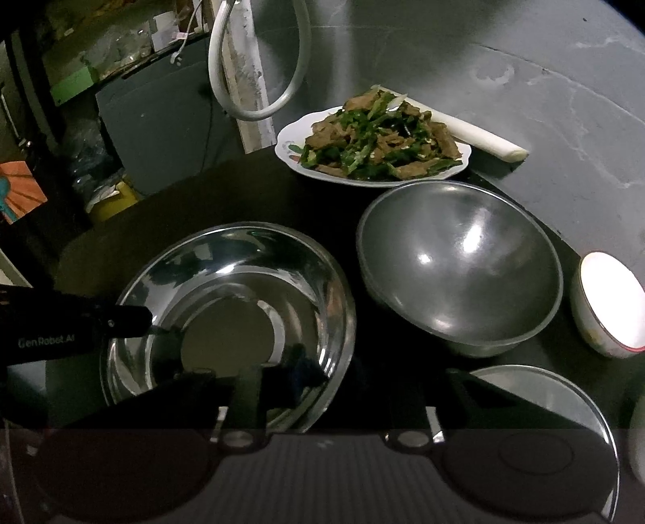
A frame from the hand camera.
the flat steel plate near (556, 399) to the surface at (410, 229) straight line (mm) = 139
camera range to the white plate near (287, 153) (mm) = 267
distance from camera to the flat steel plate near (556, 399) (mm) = 116
